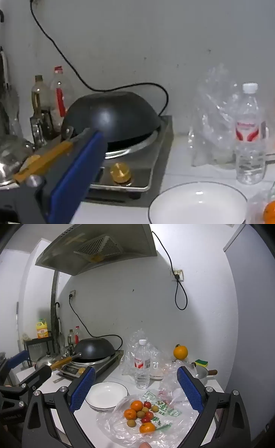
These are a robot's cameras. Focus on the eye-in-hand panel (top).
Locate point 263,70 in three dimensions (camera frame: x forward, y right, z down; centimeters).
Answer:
(69.4, 42.6, -13.5)

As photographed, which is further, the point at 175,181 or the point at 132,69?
the point at 132,69

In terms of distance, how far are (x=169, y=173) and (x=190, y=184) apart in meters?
0.123

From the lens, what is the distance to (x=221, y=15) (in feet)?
2.257

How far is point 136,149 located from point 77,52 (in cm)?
51.3

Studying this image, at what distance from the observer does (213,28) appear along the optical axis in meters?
0.708

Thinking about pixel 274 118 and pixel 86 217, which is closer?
pixel 86 217

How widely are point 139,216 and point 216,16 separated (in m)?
0.650

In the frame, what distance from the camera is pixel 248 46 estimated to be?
688 mm

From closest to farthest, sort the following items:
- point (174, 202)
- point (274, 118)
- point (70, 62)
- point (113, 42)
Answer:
point (174, 202) → point (274, 118) → point (113, 42) → point (70, 62)

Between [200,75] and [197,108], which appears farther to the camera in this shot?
[200,75]

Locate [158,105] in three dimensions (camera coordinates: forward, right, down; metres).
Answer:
(0.833, 0.077, -0.024)

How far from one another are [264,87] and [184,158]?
375 millimetres

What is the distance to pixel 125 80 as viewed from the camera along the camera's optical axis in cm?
84.7

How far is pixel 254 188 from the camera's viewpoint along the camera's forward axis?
0.438 m

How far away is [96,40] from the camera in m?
0.842

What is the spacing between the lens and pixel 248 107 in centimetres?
42.9

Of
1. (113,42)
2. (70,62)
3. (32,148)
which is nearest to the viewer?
(32,148)

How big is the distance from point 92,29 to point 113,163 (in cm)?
54.7

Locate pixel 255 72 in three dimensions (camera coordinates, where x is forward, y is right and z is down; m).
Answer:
(0.704, 0.399, -0.129)

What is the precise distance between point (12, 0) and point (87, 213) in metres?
1.006

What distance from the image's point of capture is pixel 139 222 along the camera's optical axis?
41.1 centimetres

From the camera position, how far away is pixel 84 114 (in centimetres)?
60.5
